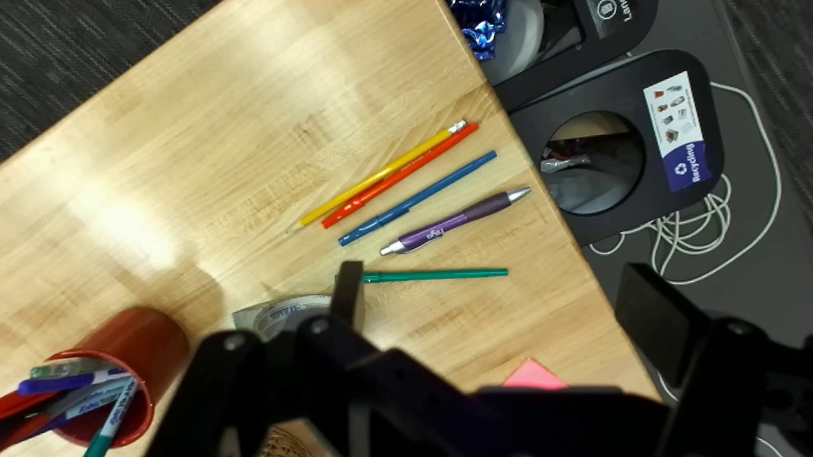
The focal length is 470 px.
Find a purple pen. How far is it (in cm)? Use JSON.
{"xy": [498, 202], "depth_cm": 38.5}
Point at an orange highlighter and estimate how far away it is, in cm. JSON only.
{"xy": [362, 197], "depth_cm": 38.7}
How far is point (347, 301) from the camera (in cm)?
12.7
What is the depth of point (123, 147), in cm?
37.9
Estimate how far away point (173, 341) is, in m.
0.41
